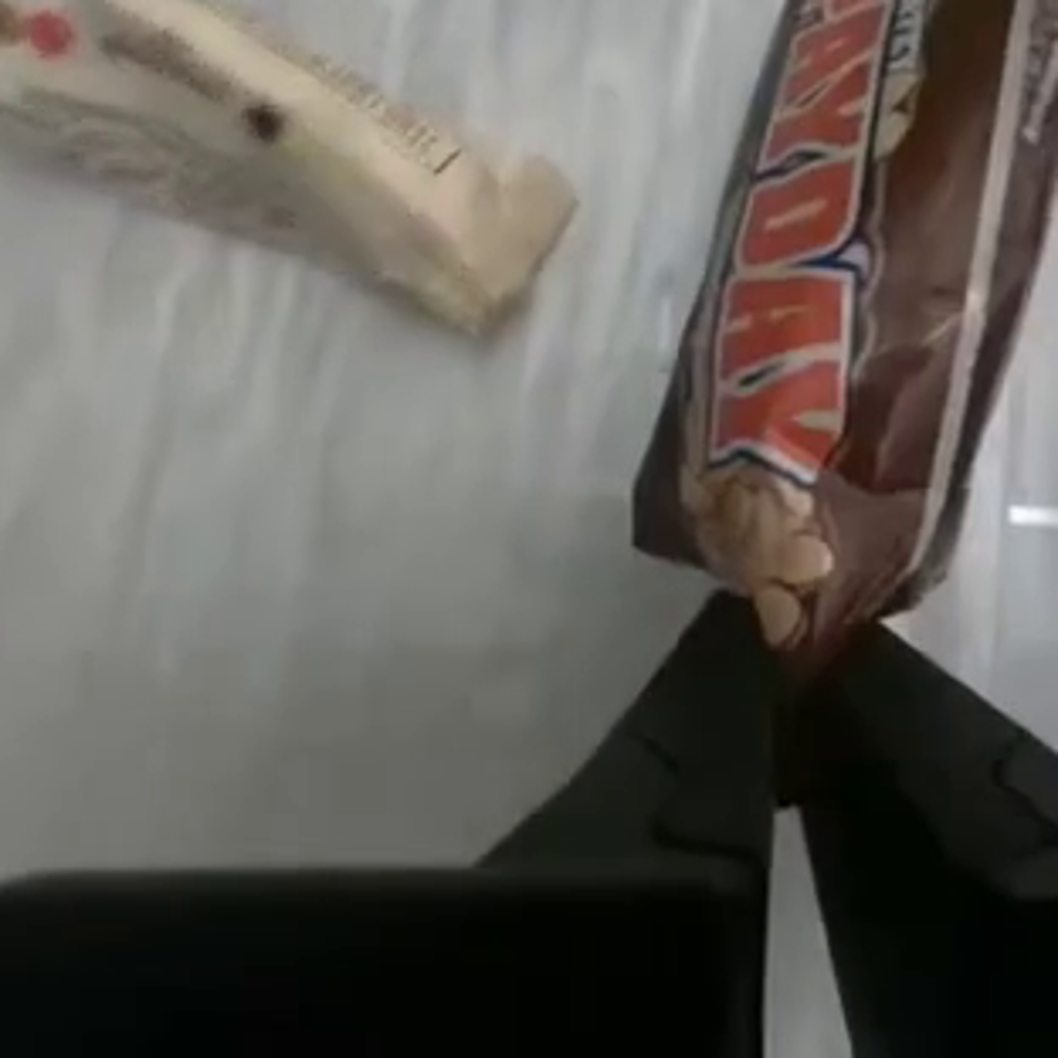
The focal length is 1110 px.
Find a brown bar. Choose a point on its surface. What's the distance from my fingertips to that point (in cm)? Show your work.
Where the fingertips would meet: pixel (791, 641), depth ≈ 10.9 cm
Brown bar: pixel (876, 279), depth ≈ 9.7 cm
Ahead = object depth - fingertip depth = 9.7 - 10.9 = -1.2 cm
Right of the fingertips ≈ 0.6 cm
Down from the fingertips ≈ -3.4 cm
Straight-line distance = √(ahead² + right² + down²) = √((-1.2)² + 0.6² + (-3.4)²) = 3.7 cm
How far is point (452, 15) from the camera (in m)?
0.136
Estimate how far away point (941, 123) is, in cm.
9.9
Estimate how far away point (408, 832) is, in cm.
12.4
